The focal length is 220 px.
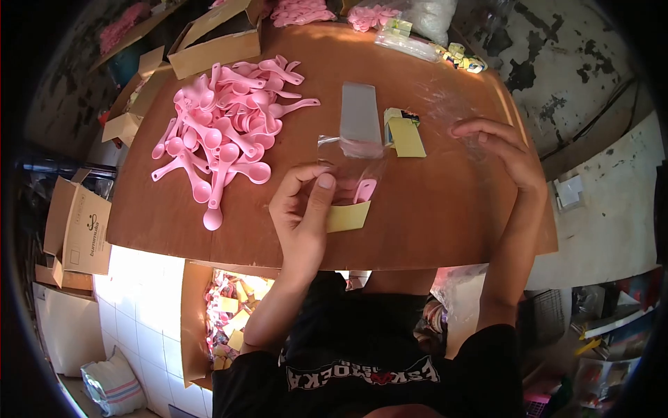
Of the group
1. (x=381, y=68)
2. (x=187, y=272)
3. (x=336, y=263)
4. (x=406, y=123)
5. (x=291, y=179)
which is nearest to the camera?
(x=291, y=179)

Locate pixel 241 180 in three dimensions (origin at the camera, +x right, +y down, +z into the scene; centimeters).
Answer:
(-17.3, -5.9, 33.4)

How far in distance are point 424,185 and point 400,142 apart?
0.295ft

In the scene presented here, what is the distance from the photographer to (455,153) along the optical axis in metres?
0.409

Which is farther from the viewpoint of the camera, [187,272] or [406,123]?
[187,272]

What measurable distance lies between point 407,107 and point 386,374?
1.718 feet

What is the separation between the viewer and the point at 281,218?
0.202 m

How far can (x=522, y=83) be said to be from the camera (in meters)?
0.881

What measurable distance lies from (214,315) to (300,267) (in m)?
0.903

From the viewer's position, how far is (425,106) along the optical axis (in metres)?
0.444

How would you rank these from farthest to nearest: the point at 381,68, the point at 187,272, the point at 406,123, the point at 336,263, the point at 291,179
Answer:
the point at 187,272 → the point at 381,68 → the point at 406,123 → the point at 336,263 → the point at 291,179

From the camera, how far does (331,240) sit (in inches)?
12.63

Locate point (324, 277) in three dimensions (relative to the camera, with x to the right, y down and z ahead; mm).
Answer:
(-56, 183, 608)

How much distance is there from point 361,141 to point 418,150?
0.107 metres

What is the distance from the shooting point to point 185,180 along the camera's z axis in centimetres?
32.4

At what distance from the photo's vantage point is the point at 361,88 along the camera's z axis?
1.401ft

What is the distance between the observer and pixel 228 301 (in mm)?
791

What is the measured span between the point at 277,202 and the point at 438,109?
1.509 ft

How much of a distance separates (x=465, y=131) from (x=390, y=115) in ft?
0.595

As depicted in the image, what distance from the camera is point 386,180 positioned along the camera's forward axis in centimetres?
36.5

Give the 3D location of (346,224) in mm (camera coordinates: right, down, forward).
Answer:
(4, 12, 287)

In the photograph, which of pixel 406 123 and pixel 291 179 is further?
pixel 406 123
